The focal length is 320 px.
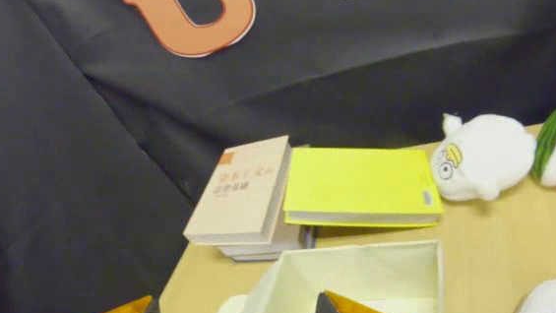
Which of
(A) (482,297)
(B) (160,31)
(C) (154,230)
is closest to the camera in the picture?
(A) (482,297)

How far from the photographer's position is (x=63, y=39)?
2.426 ft

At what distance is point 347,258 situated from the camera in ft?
1.188

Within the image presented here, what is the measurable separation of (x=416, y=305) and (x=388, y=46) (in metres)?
0.600

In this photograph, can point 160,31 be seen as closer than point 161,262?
Yes

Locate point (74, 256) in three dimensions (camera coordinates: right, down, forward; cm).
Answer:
(-59.8, 34.0, 75.6)

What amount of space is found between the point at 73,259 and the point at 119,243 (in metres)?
0.166

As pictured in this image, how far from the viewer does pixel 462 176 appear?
469 mm

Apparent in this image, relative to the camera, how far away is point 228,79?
79.1 cm

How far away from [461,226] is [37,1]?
4.147ft

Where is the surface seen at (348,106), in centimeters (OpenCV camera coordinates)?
(17.8, -14.2, 77.1)

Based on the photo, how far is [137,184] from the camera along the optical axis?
941 mm

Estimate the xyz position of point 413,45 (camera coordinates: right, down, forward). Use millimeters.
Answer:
(317, -290, 638)

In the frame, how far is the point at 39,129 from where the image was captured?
71.2 centimetres

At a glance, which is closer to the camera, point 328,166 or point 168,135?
point 328,166

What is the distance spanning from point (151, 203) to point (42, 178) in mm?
372

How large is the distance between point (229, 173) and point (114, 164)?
0.459 metres

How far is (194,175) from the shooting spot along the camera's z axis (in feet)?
3.324

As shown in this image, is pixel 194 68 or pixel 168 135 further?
pixel 168 135

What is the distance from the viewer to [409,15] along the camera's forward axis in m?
0.598

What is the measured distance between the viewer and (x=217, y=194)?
618 mm

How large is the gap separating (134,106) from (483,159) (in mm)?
902

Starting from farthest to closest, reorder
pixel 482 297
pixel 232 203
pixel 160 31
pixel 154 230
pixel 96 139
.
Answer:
pixel 154 230
pixel 96 139
pixel 160 31
pixel 232 203
pixel 482 297
